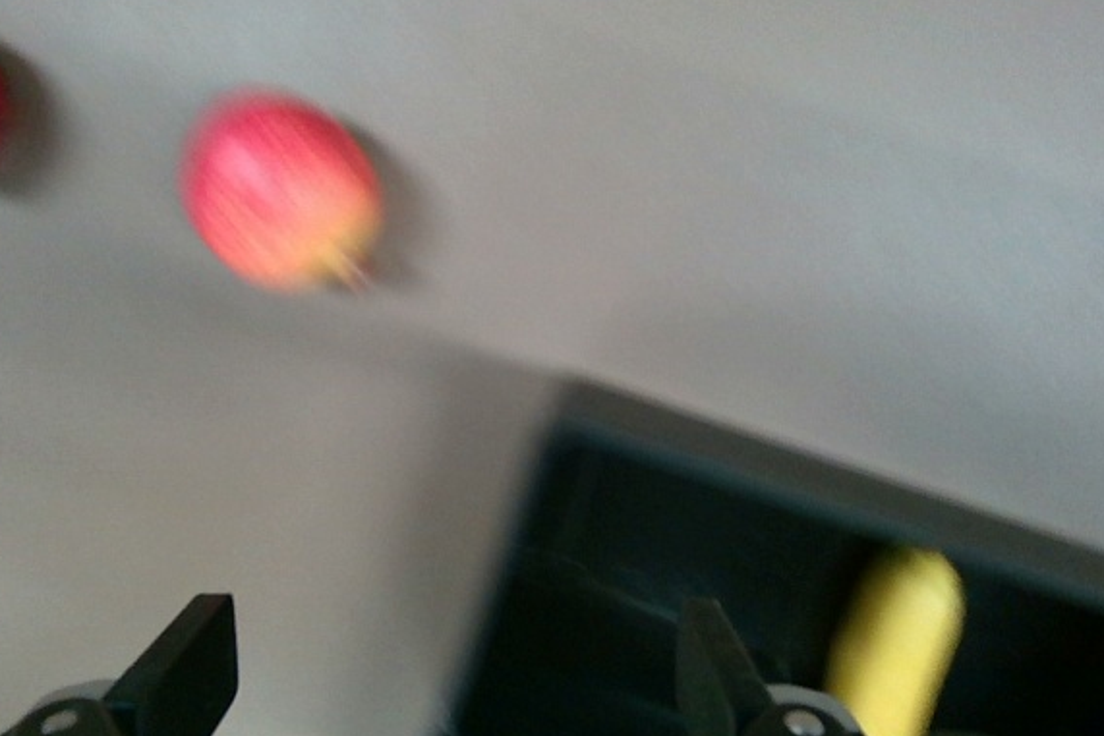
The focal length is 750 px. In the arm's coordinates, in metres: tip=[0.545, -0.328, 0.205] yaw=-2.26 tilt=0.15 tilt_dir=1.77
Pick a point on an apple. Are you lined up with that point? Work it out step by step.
Apple: at (279, 186)
Spot straight below the gripper: (521, 393)
Offset right in the image ≈ -0.088 m
Offset up in the image ≈ 0.102 m
Image right, in the arm's axes = (cos(yaw), sin(yaw)) = (cos(-2.26), sin(-2.26)) = (-0.636, -0.772)
Image up, in the arm's axes = (-sin(yaw), cos(yaw)) = (0.772, -0.636)
Move = offset right * image right + offset up * image up = -0.088 * (-0.636, -0.772) + 0.102 * (0.772, -0.636) = (0.135, 0.003) m
Target = tip + move = (0.545, -0.328) + (0.135, 0.003) = (0.680, -0.325) m
Length of the move = sqrt(0.135^2 + 0.003^2) = 0.135 m
Lined up (within 0.02 m)? 0.135 >= 0.02, so no
